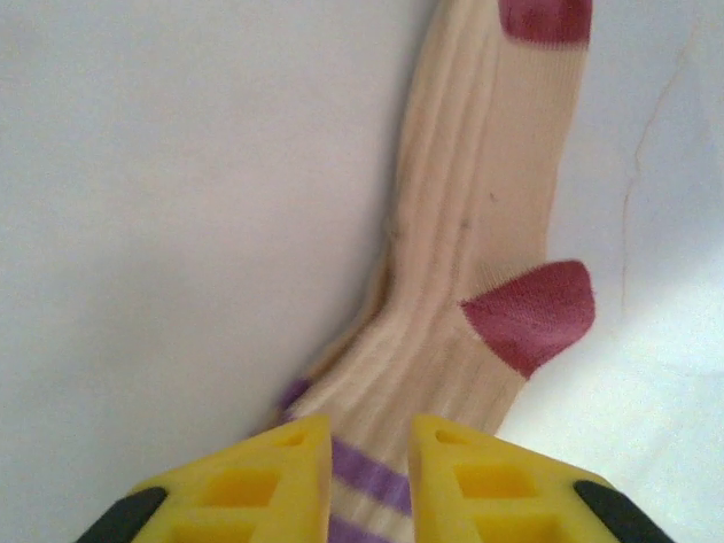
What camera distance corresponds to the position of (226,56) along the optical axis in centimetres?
14.1

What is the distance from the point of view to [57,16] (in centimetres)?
12.1

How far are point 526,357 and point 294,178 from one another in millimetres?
114

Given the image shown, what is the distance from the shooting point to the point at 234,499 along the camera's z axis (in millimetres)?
72

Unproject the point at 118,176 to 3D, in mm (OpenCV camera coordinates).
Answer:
(-69, -27, 127)

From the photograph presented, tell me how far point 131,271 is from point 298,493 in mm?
92

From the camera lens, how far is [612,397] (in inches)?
8.72

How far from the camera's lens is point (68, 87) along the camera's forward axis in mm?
121

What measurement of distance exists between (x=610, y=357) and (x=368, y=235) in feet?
0.477

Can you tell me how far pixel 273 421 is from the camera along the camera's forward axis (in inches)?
5.66

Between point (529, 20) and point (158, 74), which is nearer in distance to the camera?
point (158, 74)

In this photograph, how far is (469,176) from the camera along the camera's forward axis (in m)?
0.180

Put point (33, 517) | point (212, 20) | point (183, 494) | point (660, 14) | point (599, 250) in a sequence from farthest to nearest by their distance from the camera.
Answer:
point (660, 14)
point (599, 250)
point (212, 20)
point (33, 517)
point (183, 494)

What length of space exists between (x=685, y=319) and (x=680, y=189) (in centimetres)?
7.3

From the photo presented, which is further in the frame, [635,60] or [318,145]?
[635,60]

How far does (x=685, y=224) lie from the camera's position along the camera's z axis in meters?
0.253

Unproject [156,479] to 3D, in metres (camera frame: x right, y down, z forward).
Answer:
(-0.031, 0.031, 0.067)
